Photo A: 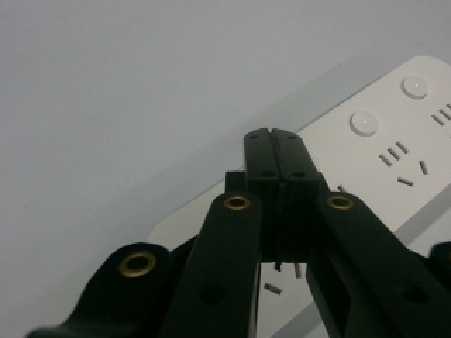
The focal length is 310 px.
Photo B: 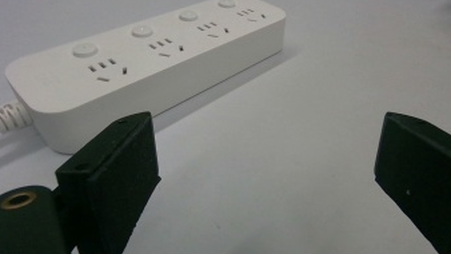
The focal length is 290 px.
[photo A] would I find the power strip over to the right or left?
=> right
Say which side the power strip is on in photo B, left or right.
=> left
